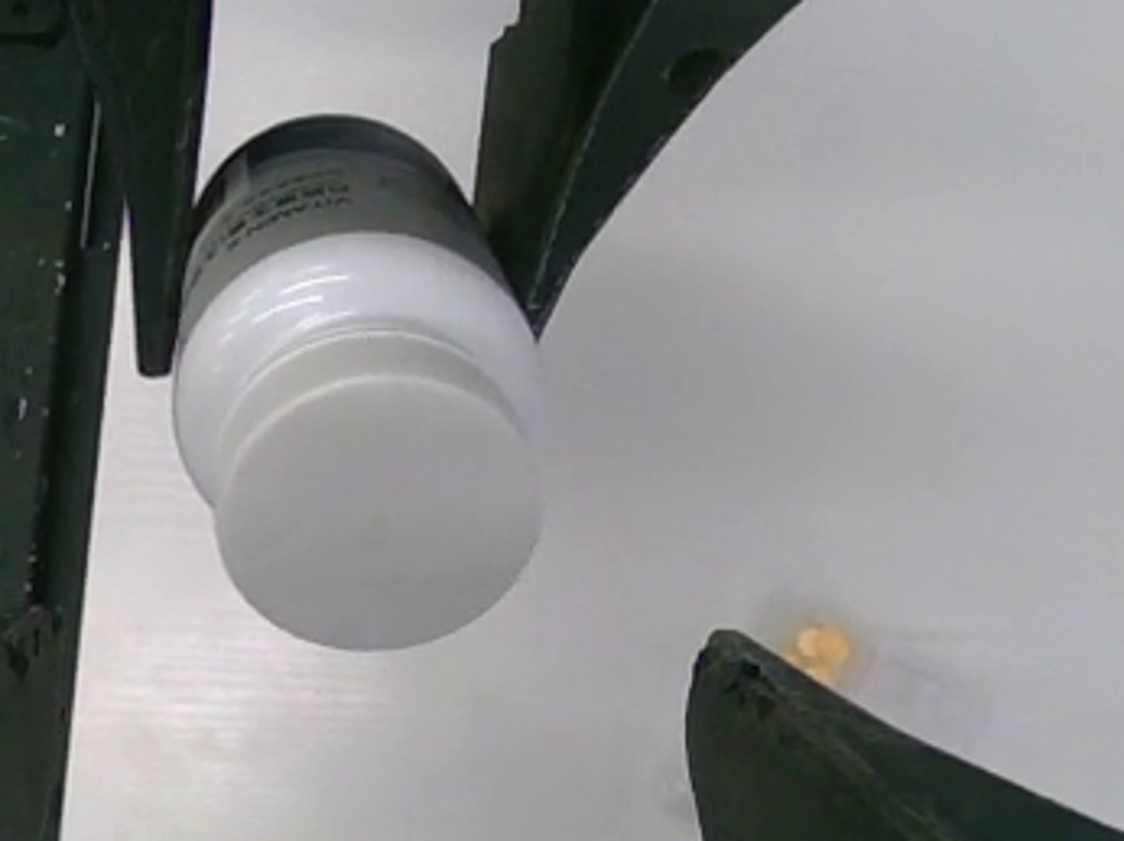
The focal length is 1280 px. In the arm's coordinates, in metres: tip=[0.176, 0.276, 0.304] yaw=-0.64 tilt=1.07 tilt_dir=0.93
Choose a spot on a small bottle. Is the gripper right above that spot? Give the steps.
Small bottle: at (355, 410)
Where the gripper would land: (368, 657)
Gap right in the picture: about -0.001 m
Gap up in the picture: about 0.025 m
Picture right, in the arm's axes = (cos(yaw), sin(yaw)) = (cos(-0.64), sin(-0.64)) = (0.802, -0.597)
Picture up, in the arm's axes = (-sin(yaw), cos(yaw)) = (0.597, 0.802)
Move = gap right * picture right + gap up * picture up = -0.001 * (0.802, -0.597) + 0.025 * (0.597, 0.802) = (0.014, 0.021) m
Target = tip + move = (0.176, 0.276) + (0.014, 0.021) = (0.190, 0.297) m
Distance to move = sqrt(0.014^2 + 0.021^2) = 0.025 m
Lined up (within 0.02 m)? 0.025 >= 0.02, so no
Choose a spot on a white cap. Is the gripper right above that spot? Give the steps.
White cap: at (375, 475)
Where the gripper would land: (368, 657)
Gap right in the picture: about 0.001 m
Gap up in the picture: about 0.019 m
Picture right, in the arm's axes = (cos(yaw), sin(yaw)) = (cos(-0.64), sin(-0.64)) = (0.802, -0.597)
Picture up, in the arm's axes = (-sin(yaw), cos(yaw)) = (0.597, 0.802)
Move = gap right * picture right + gap up * picture up = 0.001 * (0.802, -0.597) + 0.019 * (0.597, 0.802) = (0.012, 0.015) m
Target = tip + move = (0.176, 0.276) + (0.012, 0.015) = (0.188, 0.291) m
Distance to move = sqrt(0.012^2 + 0.015^2) = 0.019 m
Lined up (within 0.02 m)? 0.019 < 0.02, so yes
